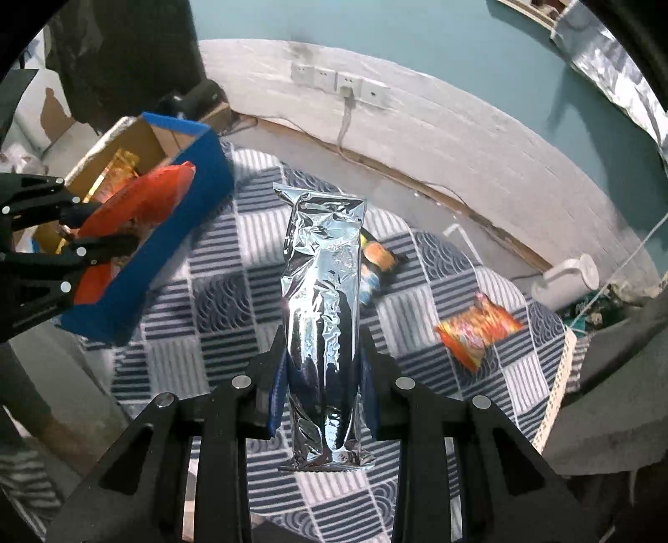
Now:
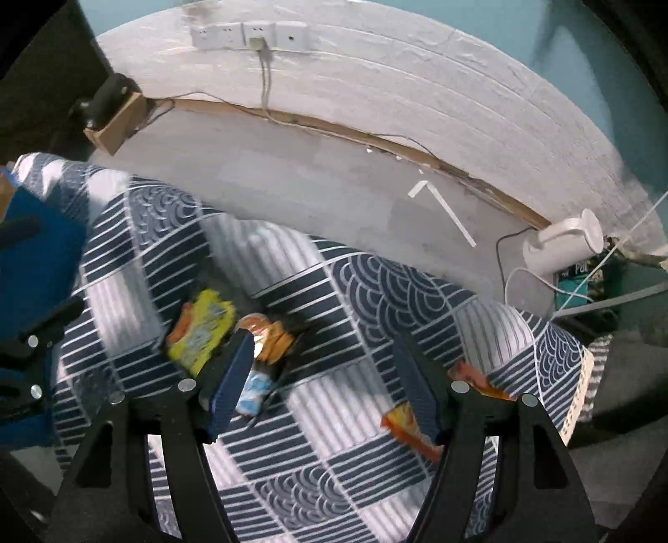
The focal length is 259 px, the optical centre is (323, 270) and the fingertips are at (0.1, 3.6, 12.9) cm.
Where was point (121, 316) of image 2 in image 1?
[265, 240]
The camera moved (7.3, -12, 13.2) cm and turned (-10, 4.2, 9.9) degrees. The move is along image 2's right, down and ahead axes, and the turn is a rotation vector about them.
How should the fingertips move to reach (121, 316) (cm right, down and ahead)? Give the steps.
Match in image 1: (265, 240)
Lens distortion: too large to triangulate
Estimated depth ≈ 17.6 cm
Right of the camera ≈ -18.0 cm
Down from the camera ≈ 4.1 cm
Offset = (right, down, depth) − fingertips = (-18.0, 4.1, 17.6) − (0.1, 3.6, 12.9) = (-18.1, 0.5, 4.7) cm
Between the fingers? no
